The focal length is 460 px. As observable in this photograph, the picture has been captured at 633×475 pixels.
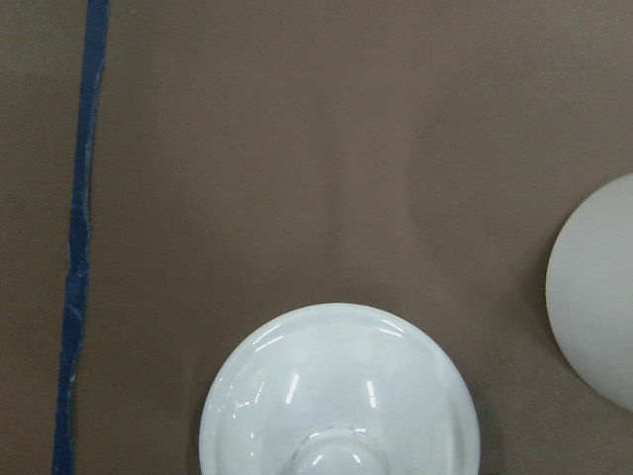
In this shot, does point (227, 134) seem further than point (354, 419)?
Yes

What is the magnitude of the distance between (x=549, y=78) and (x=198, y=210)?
156mm

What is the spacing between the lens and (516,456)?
18.6cm

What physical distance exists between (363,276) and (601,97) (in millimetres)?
124

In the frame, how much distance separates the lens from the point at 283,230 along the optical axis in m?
0.191

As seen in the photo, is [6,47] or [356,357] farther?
[6,47]

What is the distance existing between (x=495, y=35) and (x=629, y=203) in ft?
0.283

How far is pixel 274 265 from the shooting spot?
19.1 cm

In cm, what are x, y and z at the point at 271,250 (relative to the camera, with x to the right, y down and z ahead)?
(-1.9, 0.5, 19.1)

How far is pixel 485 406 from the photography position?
0.188 metres

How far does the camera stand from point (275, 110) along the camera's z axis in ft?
0.630

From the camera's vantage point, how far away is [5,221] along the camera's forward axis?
19.4 centimetres

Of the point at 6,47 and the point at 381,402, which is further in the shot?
the point at 6,47

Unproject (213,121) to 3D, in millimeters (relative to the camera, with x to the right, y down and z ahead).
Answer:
(-43, -50, 193)

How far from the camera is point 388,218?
7.50 inches

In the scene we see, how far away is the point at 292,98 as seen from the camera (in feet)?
0.630

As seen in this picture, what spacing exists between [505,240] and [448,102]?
2.45 inches

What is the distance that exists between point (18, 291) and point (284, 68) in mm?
146

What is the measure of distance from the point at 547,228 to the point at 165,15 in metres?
0.183

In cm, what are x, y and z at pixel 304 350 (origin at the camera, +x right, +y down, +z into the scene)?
(-0.5, 4.2, 17.4)

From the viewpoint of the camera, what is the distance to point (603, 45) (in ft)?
0.624
